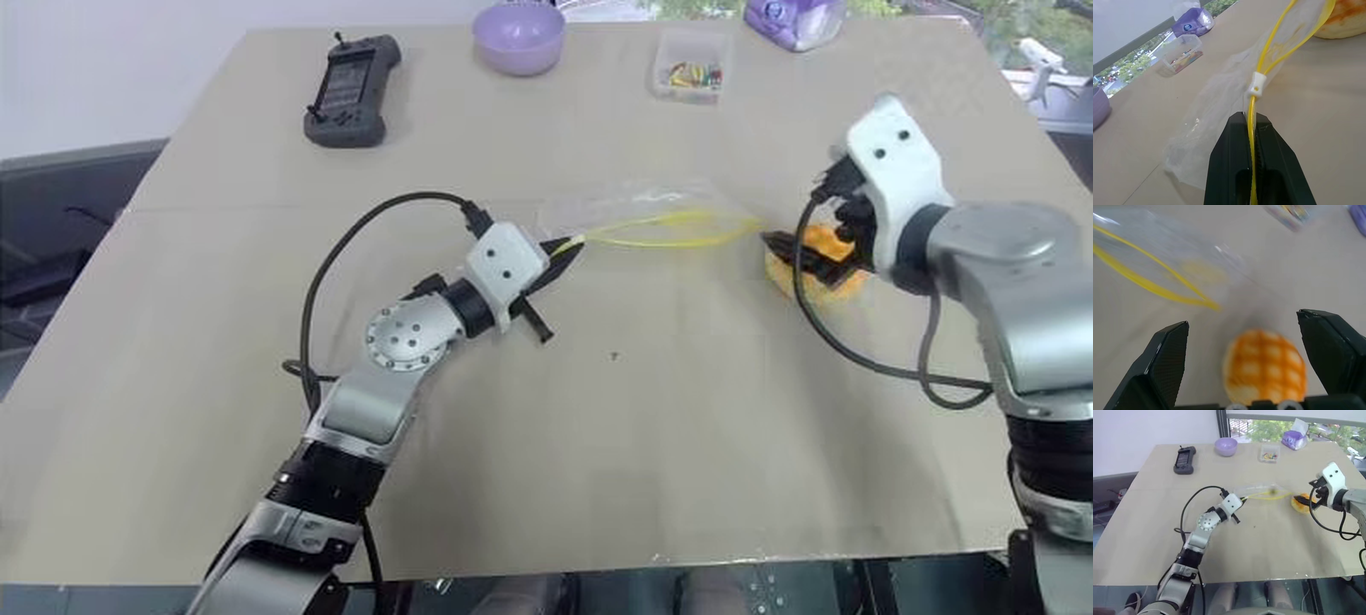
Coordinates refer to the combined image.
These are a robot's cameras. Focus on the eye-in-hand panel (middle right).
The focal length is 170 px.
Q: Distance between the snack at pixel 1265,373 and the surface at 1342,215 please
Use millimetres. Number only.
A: 434
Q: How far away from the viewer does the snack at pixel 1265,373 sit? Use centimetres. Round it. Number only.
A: 16
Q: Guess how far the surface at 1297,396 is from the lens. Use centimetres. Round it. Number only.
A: 15
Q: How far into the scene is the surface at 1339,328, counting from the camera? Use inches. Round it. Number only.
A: 3
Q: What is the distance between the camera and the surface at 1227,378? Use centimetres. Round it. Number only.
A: 16
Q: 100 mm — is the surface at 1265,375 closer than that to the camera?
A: no
